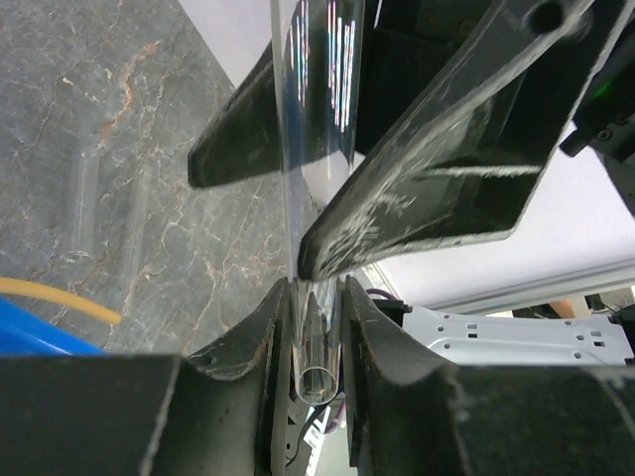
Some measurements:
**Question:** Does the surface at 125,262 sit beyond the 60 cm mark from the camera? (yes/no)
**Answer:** no

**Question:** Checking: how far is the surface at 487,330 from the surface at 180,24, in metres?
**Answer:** 0.508

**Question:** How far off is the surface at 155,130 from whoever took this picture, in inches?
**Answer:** 16.0

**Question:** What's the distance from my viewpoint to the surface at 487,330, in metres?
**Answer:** 0.364

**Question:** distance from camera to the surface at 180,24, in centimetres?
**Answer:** 48.9

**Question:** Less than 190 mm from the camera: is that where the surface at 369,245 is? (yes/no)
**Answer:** yes

